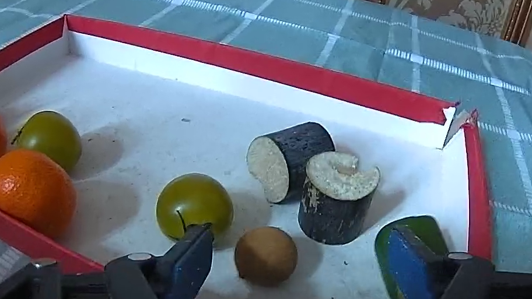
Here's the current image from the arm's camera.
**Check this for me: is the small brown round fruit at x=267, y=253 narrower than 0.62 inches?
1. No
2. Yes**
1

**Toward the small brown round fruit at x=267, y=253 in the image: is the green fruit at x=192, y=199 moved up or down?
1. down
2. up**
1

